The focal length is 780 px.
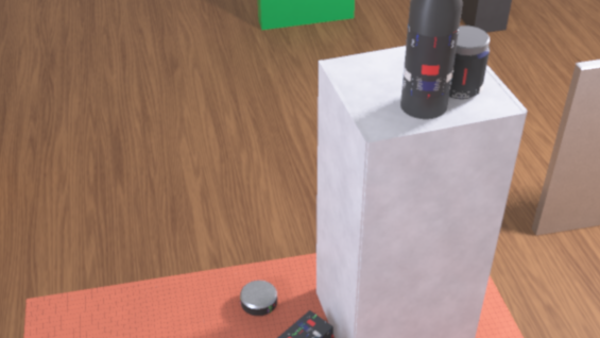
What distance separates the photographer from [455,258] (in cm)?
146.5

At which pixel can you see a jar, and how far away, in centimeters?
(469, 63), 126.0 centimeters

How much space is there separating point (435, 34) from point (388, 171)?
0.769 ft

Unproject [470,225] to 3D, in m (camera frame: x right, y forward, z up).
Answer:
(0.307, 1.418, -0.103)

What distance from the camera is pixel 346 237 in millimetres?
1445

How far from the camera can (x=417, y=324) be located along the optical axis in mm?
1564

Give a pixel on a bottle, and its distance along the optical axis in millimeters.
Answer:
(432, 35), 1172 millimeters

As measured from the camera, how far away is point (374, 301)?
1478 millimetres

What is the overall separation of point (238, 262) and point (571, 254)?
3.867ft

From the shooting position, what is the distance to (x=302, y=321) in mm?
1646

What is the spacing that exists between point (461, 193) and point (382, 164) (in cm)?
18.1

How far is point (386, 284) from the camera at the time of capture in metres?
1.455

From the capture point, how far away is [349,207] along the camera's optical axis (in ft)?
4.547

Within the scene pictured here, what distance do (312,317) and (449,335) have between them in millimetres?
285

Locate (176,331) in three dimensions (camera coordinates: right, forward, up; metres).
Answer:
(-0.275, 1.716, -0.361)

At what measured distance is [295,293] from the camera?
180.0 centimetres
